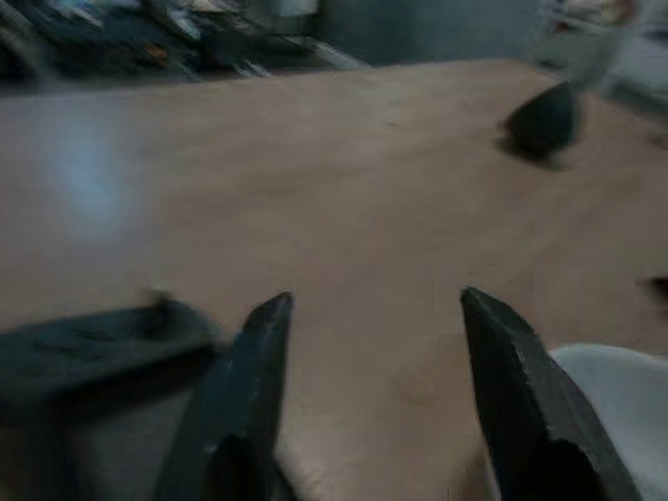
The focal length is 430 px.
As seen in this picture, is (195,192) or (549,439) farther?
(195,192)

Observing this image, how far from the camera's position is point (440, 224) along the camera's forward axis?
1.167 ft

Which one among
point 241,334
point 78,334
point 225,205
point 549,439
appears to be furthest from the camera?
point 225,205

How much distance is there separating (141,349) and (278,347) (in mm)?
108

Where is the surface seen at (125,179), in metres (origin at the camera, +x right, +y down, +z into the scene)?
(-0.160, -0.055, 0.318)

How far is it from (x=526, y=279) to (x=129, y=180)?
30.8 centimetres

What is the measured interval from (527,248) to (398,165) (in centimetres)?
14.9

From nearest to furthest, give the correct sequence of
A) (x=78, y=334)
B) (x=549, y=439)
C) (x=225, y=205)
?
(x=549, y=439), (x=78, y=334), (x=225, y=205)

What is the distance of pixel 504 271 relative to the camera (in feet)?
1.05

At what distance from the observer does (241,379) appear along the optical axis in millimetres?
75

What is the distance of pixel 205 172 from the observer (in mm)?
348

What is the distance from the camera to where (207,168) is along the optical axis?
13.88 inches

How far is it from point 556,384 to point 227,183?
30.8cm

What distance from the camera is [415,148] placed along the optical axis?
46.9 centimetres

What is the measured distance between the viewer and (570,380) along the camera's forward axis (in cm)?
7.5

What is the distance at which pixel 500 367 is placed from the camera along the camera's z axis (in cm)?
8.2

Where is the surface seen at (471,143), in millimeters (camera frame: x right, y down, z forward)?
(161, -131, 513)

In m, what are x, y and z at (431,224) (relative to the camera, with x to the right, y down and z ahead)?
(0.078, -0.022, 0.353)

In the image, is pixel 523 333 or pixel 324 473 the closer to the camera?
pixel 523 333

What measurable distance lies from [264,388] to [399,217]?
0.29 meters

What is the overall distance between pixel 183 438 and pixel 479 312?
0.07 meters

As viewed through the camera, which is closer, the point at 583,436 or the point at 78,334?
the point at 583,436

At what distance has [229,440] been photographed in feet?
0.21
